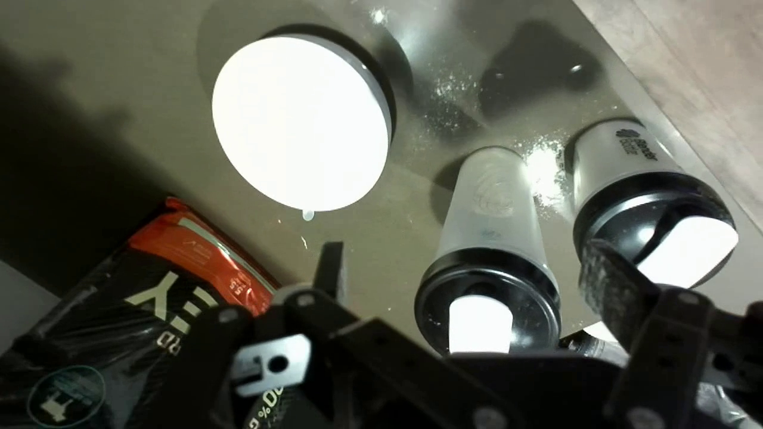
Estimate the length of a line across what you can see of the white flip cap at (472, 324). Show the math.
Actual size ~ 3.5 cm
Edges: (449, 324), (511, 324)
Size in pixels = 511 - 449 = 62 px
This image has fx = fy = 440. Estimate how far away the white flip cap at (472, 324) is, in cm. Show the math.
Depth = focal length * actual size / size in pixels = 440 * 3.5 / 62 = 24.8 cm
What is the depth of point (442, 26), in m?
0.376
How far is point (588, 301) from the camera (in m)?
0.159
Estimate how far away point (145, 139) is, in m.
0.518
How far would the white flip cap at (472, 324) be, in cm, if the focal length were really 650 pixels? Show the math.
Depth = focal length * actual size / size in pixels = 650 * 3.5 / 62 = 36.7 cm
